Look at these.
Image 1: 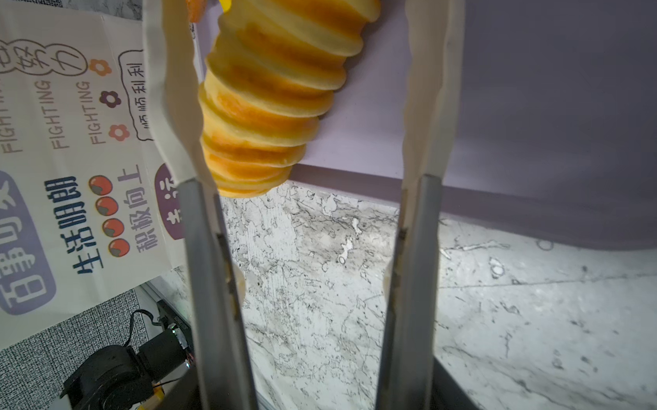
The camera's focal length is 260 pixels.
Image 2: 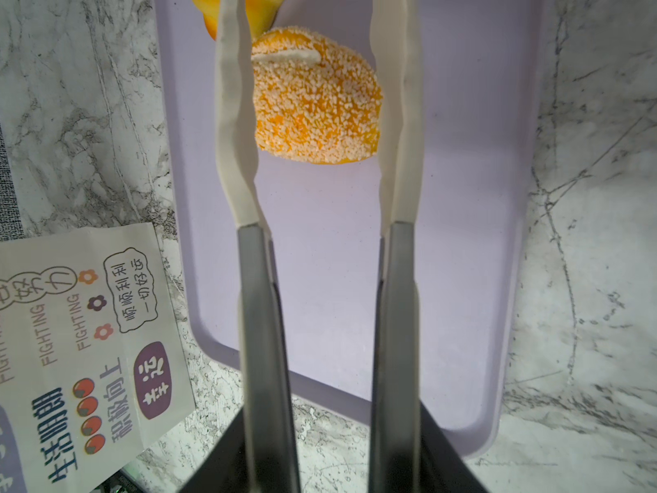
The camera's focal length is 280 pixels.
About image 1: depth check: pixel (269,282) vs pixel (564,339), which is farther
Pixel (269,282).
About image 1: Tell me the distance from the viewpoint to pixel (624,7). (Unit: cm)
8.0 cm.
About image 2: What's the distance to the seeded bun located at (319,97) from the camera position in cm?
13.1 cm.
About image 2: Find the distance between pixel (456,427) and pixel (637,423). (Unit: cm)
8.7 cm.
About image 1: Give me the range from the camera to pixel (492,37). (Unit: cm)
9.9 cm.
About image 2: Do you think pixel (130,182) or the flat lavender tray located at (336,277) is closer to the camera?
The flat lavender tray located at (336,277).
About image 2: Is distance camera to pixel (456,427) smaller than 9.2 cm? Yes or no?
No.
